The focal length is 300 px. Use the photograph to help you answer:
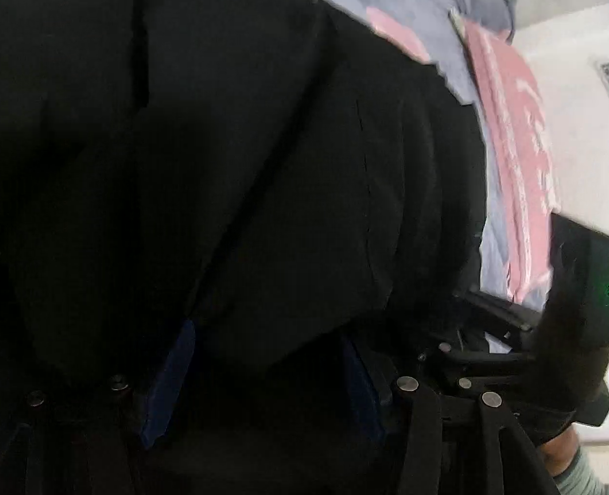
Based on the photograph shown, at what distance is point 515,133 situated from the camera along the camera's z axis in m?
0.55

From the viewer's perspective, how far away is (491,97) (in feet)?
1.82

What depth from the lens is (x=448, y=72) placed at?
0.46 meters

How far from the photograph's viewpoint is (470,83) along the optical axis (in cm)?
55.2

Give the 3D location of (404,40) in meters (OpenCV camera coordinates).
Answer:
(0.158, -0.303, 0.354)

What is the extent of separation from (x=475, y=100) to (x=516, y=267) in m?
0.38

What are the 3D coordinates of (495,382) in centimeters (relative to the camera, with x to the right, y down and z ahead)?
(9.2, 6.2, 11.1)

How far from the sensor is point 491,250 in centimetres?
46.9

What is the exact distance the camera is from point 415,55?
1.209ft

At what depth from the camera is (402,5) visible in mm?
390

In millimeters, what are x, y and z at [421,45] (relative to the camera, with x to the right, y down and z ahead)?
(210, -335, 399)

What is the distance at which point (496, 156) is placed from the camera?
57.4 cm

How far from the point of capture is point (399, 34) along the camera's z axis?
0.35m
